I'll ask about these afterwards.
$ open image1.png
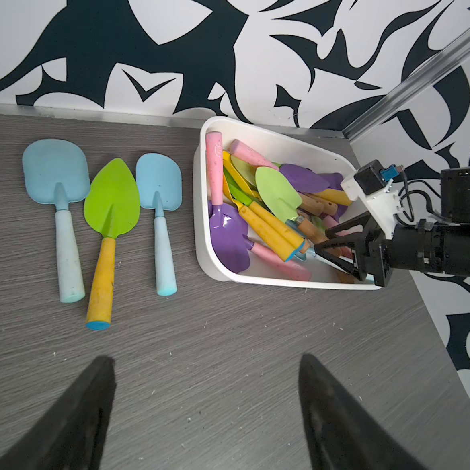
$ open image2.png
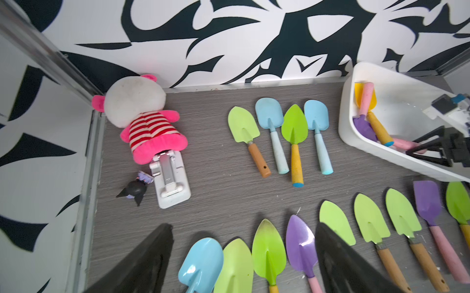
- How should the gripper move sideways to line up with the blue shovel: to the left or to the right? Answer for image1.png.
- Left.
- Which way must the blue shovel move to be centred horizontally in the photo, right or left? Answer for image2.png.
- Left.
